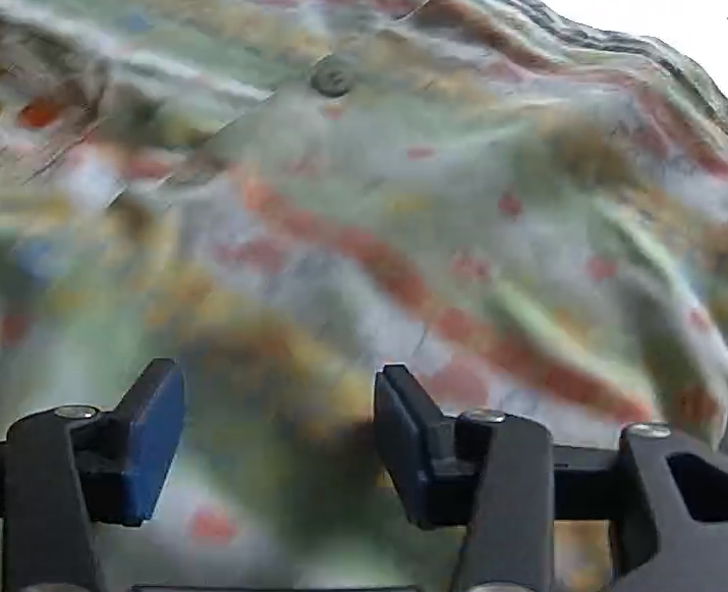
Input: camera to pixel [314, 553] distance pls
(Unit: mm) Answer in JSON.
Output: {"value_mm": 157}
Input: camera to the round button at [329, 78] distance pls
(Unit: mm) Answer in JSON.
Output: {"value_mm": 260}
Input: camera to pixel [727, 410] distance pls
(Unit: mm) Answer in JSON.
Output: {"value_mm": 196}
